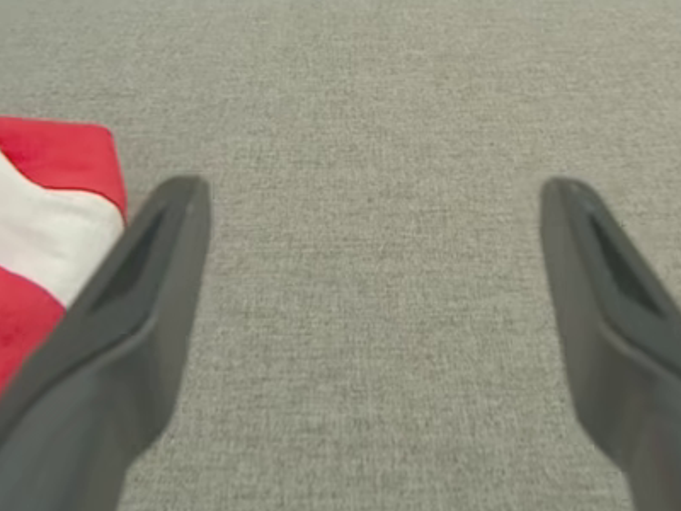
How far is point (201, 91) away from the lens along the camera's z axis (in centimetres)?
32.5

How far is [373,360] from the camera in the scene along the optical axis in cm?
22.5

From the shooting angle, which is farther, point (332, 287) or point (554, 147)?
point (554, 147)

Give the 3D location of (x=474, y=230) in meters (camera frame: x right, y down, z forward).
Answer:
(0.042, -0.008, 0.259)

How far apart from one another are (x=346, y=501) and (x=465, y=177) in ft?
0.395

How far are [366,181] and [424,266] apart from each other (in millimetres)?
44

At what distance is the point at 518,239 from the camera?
0.255m

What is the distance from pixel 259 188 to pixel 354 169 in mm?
33

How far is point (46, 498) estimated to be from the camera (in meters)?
0.070

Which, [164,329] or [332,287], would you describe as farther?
[332,287]

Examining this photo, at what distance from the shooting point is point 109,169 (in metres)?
0.246

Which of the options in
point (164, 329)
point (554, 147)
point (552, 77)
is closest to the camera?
point (164, 329)

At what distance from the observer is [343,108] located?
0.311 metres

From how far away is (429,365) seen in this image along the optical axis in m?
0.224

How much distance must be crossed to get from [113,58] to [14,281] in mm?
161

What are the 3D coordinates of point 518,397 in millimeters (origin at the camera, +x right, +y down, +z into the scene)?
(45, 35, 215)

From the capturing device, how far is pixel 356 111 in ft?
1.013

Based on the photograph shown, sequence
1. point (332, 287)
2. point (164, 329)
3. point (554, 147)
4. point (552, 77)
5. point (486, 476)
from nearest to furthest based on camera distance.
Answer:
point (164, 329), point (486, 476), point (332, 287), point (554, 147), point (552, 77)

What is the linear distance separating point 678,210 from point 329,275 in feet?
0.370

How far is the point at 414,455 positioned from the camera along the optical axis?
0.206m

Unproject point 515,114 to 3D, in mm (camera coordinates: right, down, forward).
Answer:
(65, -53, 304)

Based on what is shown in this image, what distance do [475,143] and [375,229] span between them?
0.188 ft
